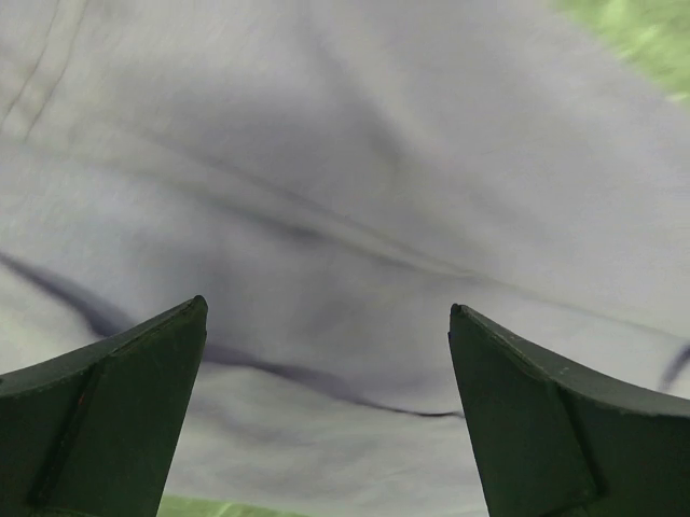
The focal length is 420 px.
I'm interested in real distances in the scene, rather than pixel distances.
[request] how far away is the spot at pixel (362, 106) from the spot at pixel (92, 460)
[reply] approximately 14.4 cm
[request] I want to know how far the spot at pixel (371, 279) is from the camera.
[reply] approximately 19.4 cm
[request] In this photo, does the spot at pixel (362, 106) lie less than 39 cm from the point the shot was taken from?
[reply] yes
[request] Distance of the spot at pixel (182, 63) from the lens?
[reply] approximately 14.7 cm
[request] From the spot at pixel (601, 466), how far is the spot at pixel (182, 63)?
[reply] approximately 16.2 cm
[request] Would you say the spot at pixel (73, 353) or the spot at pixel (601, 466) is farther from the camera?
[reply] the spot at pixel (73, 353)
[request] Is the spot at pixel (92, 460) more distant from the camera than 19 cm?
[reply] no
